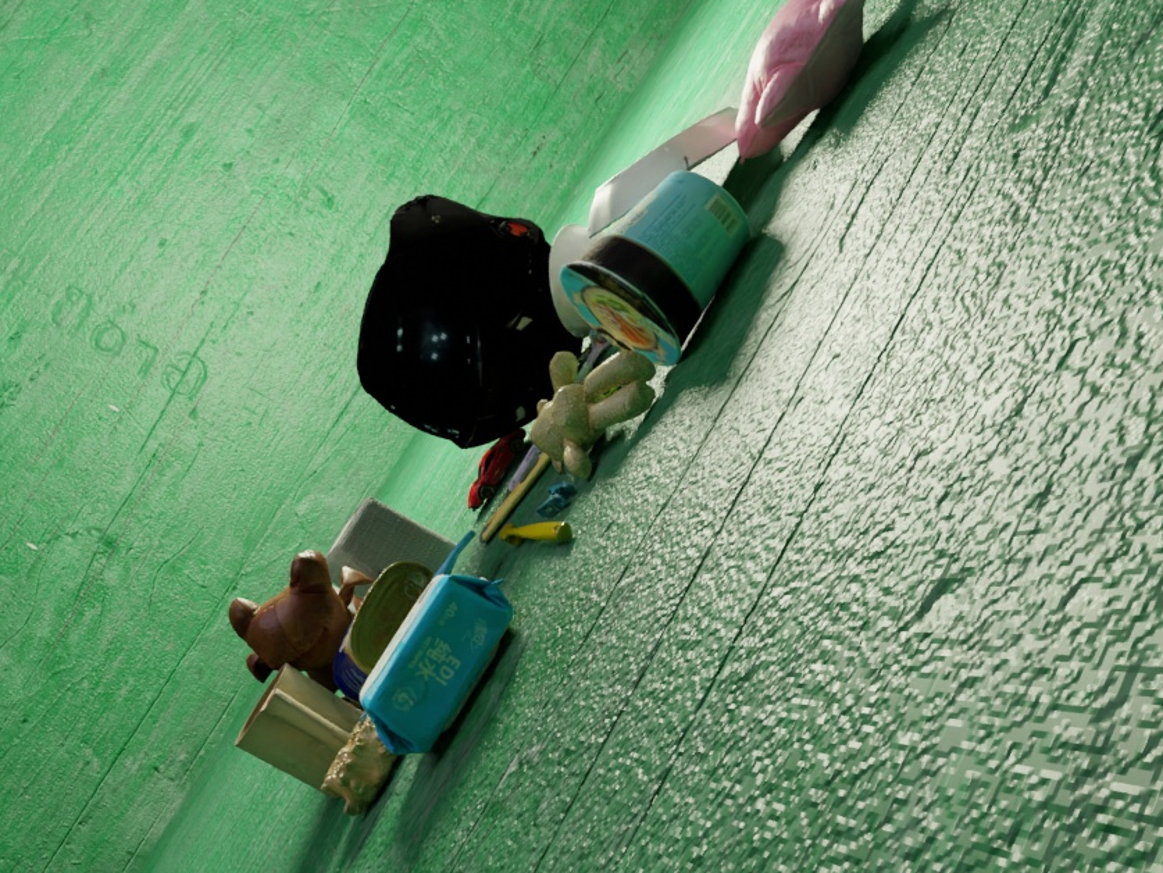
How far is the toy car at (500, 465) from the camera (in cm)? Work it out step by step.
Opposite edges: (523, 431), (467, 508)
True size parallel to the image plane ≈ 10.4 cm
Size in the image = √((523 − 467)² + (508 − 431)²) = 95 px
Focal length ≈ 1270 px
Distance = focal length × true size ÷ size in the image = 1270 × 10.4 ÷ 95 = 139.0 cm
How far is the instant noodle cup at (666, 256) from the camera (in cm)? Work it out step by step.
Opposite edges: (700, 174), (606, 340)
True size parallel to the image plane ≈ 14.4 cm
Size in the image = √((700 − 606)² + (340 − 174)²) = 191 px
Distance = focal length × true size ÷ size in the image = 1270 × 14.4 ÷ 191 = 95.7 cm
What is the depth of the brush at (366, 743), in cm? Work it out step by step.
Opposite edges: (455, 545), (366, 810)
True size parallel to the image plane ≈ 23.1 cm
Size in the image = √((455 − 366)² + (810 − 545)²) = 280 px
Distance = focal length × true size ÷ size in the image = 1270 × 23.1 ÷ 280 = 104.8 cm
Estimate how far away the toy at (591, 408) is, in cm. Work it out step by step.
Opposite edges: (648, 359), (554, 465)
True size parallel to the image plane ≈ 11.1 cm
Size in the image = √((648 − 554)² + (465 − 359)²) = 142 px
Distance = focal length × true size ÷ size in the image = 1270 × 11.1 ÷ 142 = 99.3 cm
